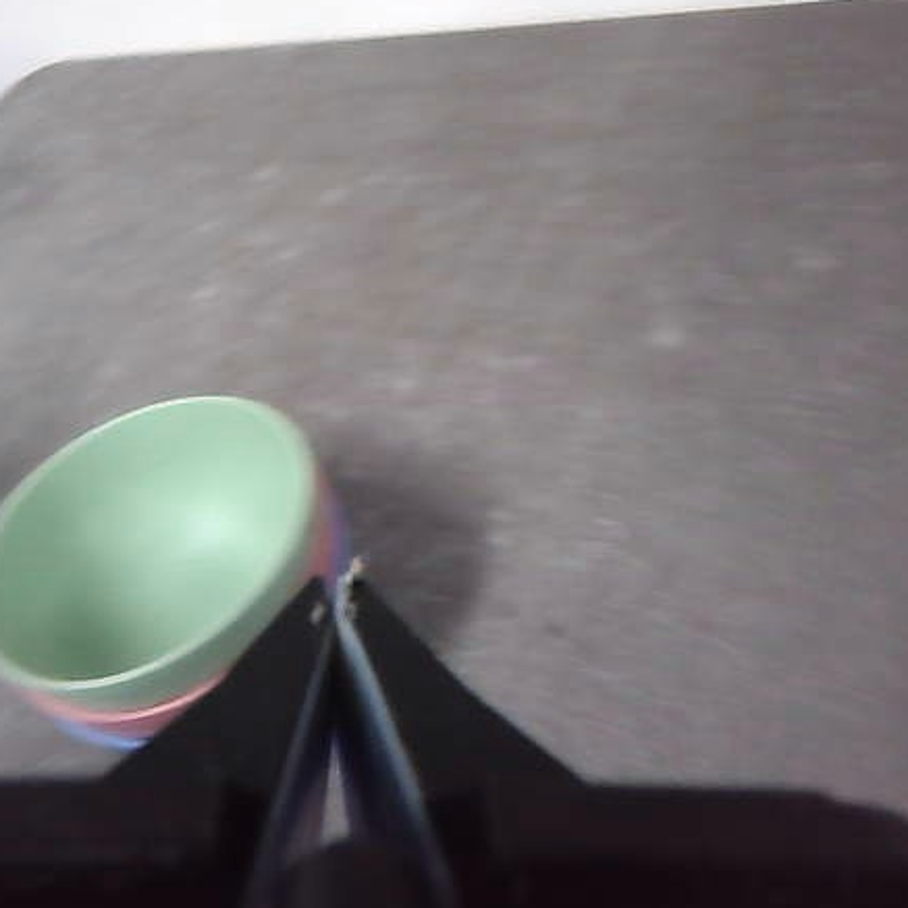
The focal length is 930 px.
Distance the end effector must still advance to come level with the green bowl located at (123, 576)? 0.277m.
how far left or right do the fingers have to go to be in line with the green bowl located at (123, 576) Left 0.101m.
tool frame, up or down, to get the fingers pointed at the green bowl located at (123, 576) Down.
